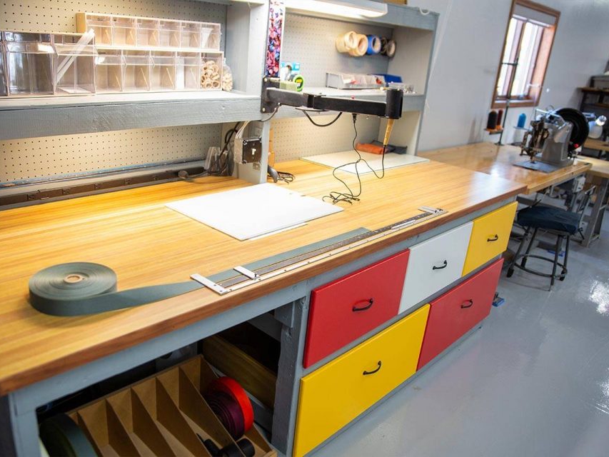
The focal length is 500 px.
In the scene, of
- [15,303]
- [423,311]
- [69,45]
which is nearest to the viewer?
[15,303]

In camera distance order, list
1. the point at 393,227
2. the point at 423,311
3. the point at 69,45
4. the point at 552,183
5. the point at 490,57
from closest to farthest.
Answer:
the point at 69,45, the point at 393,227, the point at 423,311, the point at 552,183, the point at 490,57

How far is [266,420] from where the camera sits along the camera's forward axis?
184cm

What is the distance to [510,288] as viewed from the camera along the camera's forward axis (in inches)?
133

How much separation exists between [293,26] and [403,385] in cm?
173

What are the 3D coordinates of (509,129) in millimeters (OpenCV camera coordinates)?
(1940, -936, 4774)

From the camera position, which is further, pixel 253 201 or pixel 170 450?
pixel 253 201

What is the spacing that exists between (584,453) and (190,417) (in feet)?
5.07

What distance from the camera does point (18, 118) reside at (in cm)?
131

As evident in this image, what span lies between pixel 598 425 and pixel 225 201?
1.85 meters

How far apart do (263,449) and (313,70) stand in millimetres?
1765

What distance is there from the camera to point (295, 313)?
1.53 meters

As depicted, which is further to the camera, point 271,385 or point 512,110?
point 512,110

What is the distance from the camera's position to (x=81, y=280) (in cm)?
112

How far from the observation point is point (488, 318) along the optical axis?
295cm

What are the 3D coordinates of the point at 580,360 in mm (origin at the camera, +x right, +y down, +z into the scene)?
(1436, 689, 2622)

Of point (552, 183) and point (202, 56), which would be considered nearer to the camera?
point (202, 56)

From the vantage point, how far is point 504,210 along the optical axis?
2.49 m

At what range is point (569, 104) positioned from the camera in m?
6.01

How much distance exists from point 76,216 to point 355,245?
89 cm

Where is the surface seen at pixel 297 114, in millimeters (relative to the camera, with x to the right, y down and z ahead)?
(-31, -485, 2146)

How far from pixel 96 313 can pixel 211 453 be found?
711 mm

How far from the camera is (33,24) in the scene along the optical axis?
1.53 meters
